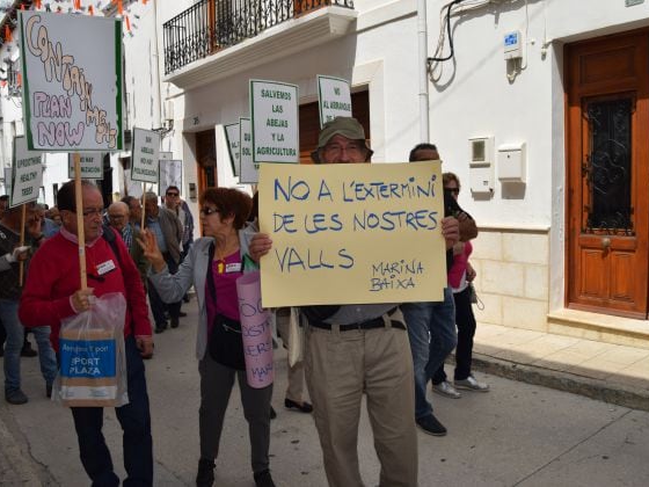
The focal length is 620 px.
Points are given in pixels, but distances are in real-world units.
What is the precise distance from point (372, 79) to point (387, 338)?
6.24 meters

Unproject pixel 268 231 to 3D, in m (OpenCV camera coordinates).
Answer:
(-0.23, -0.05, 2.54)

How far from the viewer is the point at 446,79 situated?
23.7ft

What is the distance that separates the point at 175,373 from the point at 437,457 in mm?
2989

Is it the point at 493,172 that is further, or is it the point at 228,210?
the point at 493,172

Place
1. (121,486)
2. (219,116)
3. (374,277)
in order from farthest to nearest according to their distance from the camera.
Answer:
(219,116) → (121,486) → (374,277)

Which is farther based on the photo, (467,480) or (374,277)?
(467,480)

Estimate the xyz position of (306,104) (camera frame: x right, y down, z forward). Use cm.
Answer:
(-29, -224, 1010)

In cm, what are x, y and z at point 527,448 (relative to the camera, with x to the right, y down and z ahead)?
(128, 129, 391)

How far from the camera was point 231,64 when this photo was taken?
11047 millimetres

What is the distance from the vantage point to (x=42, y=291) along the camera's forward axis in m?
3.02

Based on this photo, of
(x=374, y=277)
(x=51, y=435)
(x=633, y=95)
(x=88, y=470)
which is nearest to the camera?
(x=374, y=277)

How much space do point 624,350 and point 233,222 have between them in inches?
158

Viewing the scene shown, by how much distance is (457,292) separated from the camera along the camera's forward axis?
184 inches

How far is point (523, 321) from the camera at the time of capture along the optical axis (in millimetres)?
6553

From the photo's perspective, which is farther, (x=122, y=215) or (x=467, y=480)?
(x=122, y=215)

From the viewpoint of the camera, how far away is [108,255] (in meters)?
3.21

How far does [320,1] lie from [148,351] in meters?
6.99

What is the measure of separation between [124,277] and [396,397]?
1652 mm

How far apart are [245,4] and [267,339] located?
868 cm

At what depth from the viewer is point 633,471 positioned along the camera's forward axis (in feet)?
11.6

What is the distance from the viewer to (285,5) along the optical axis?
32.3 ft

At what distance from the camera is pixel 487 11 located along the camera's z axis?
6718mm
